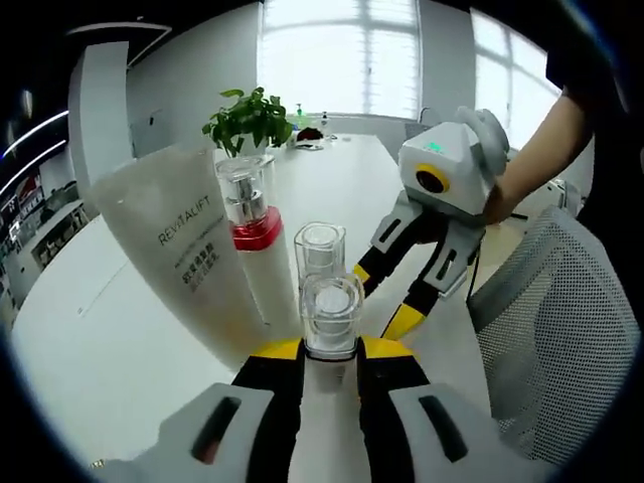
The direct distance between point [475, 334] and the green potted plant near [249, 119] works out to 88 cm.
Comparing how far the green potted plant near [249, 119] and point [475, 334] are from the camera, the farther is the green potted plant near [249, 119].
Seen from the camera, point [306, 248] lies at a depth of 13 cm.
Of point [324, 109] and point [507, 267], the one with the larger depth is point [324, 109].
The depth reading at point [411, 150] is 13 cm.
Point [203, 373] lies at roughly 15 cm from the camera.
